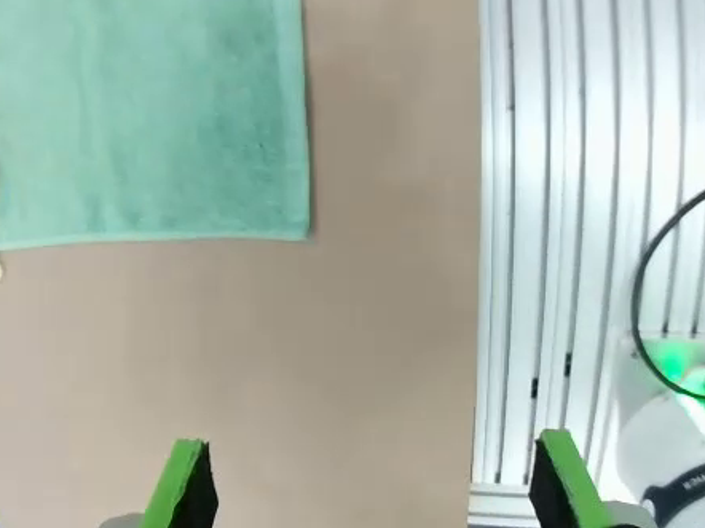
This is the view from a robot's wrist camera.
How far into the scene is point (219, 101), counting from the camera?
37.7 cm.
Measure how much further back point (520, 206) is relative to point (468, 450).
8.1 cm.
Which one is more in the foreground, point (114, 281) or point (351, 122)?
Point (351, 122).
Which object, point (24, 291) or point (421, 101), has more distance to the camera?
Point (24, 291).
